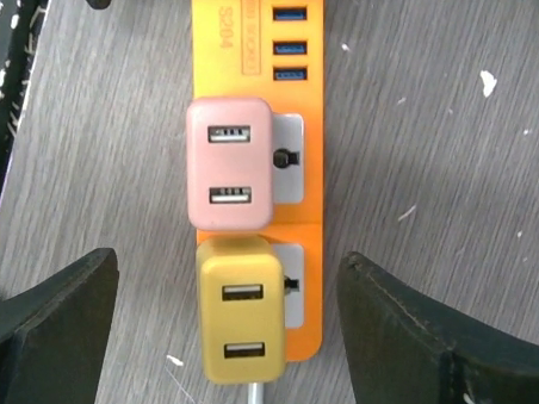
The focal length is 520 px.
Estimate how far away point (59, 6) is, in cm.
22.0
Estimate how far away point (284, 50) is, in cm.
19.1
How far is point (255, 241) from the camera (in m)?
0.17
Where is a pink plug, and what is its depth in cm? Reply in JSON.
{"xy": [229, 162], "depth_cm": 15.1}
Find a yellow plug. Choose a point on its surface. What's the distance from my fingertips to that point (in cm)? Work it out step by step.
Where the fingertips would meet: at (222, 262), depth ≈ 14.9 cm
Yellow plug: at (242, 314), depth ≈ 15.5 cm
Ahead = object depth − fingertip depth = 15.5 − 14.9 = 0.6 cm
Right of the fingertips ≈ 0.6 cm
Down from the fingertips ≈ 1.6 cm
Straight-line distance = √(ahead² + right² + down²) = √(0.6² + 0.6² + 1.6²) = 1.8 cm
